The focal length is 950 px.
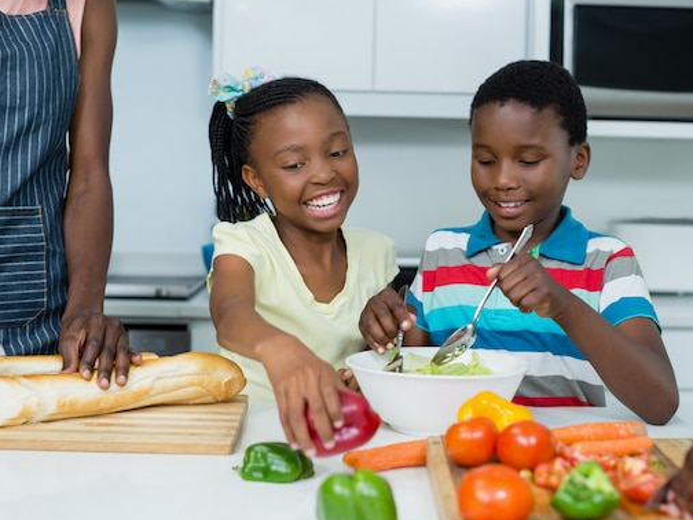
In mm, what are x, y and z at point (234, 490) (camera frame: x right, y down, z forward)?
(-111, 228, 945)

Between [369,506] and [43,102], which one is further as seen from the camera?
[43,102]

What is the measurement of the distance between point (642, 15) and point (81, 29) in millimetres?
1486

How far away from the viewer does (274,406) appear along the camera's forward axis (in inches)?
52.0

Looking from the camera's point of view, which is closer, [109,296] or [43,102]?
[43,102]

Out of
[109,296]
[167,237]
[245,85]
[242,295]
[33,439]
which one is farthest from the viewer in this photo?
[167,237]

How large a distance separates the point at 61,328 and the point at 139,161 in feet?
4.88

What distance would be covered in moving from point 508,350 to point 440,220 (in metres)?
1.44

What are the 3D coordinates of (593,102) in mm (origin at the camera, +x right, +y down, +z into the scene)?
(637, -406, 2459)

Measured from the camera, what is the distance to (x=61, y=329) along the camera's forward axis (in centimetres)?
146

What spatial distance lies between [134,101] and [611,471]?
230cm

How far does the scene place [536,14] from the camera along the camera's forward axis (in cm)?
250

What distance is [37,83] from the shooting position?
1.48 metres

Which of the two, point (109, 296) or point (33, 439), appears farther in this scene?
point (109, 296)

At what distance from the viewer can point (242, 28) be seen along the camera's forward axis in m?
2.53

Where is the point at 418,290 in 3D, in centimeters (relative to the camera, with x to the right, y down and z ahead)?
(12, 5, 159)

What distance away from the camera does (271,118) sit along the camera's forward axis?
1.50 m

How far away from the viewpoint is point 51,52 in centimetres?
150

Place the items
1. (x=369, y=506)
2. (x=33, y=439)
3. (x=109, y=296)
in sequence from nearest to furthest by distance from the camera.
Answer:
(x=369, y=506), (x=33, y=439), (x=109, y=296)

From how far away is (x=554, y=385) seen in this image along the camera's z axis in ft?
4.84

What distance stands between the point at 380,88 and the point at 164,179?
762mm

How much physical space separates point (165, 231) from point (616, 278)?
1.76 m

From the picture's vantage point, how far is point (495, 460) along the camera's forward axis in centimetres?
94
